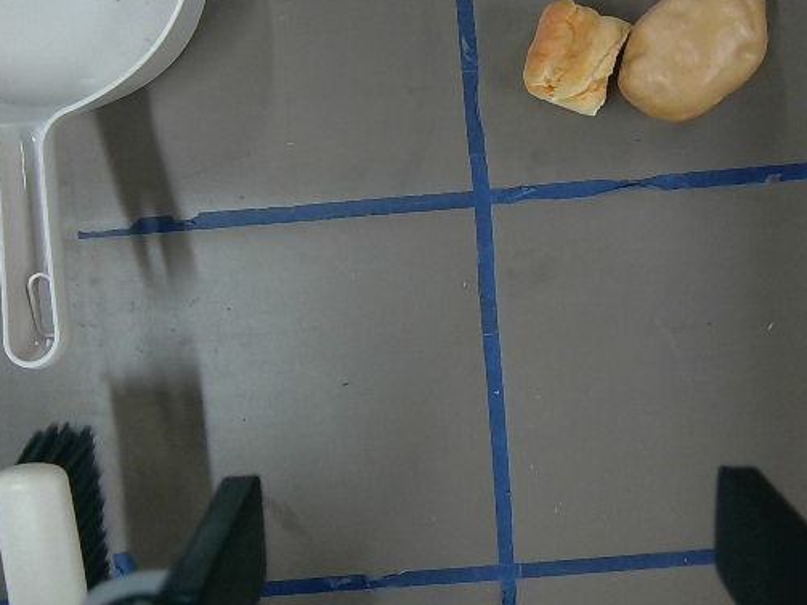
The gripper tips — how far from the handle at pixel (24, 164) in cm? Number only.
33.4

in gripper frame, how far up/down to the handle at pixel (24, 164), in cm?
6.1 up

